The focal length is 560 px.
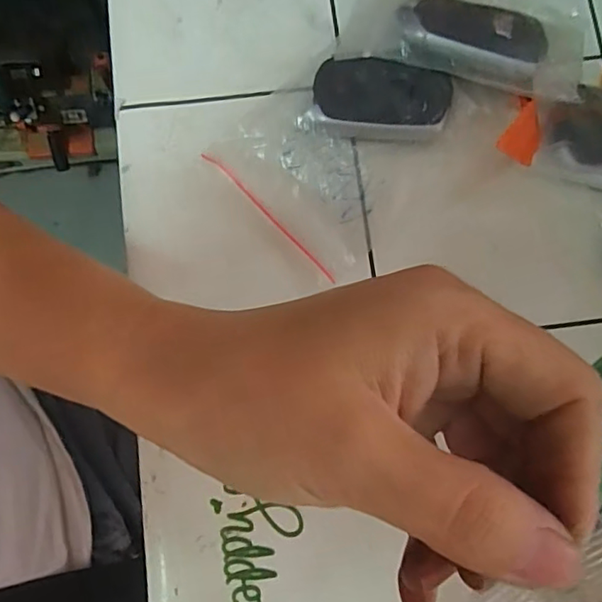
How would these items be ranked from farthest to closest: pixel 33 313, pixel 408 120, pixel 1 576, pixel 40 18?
1. pixel 40 18
2. pixel 1 576
3. pixel 408 120
4. pixel 33 313

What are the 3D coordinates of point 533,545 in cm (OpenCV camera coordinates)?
(4.6, 4.9, 11.1)

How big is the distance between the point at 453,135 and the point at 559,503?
0.554 ft

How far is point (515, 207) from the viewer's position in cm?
24.6

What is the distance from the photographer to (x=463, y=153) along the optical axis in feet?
0.802

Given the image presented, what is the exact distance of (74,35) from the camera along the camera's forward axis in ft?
3.054

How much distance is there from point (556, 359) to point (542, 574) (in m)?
0.044

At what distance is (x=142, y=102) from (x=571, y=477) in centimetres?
22.5

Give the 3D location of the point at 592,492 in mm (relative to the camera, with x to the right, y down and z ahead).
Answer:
(61, 40, 116)

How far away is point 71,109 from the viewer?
0.879 metres

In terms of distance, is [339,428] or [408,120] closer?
[339,428]

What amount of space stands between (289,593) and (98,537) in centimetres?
15.6

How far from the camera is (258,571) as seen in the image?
0.216 metres

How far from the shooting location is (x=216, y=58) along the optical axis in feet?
0.844

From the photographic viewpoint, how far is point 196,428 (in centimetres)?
12.7

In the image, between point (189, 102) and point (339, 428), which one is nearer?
point (339, 428)

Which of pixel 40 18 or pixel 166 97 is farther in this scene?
pixel 40 18

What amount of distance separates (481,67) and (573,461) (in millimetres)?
173

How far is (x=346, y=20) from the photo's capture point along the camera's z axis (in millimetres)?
255

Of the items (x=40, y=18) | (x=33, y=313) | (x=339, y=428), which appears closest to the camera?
(x=339, y=428)

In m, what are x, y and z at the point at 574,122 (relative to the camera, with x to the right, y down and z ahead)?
(0.111, -0.072, 0.230)

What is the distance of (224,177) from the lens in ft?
0.793
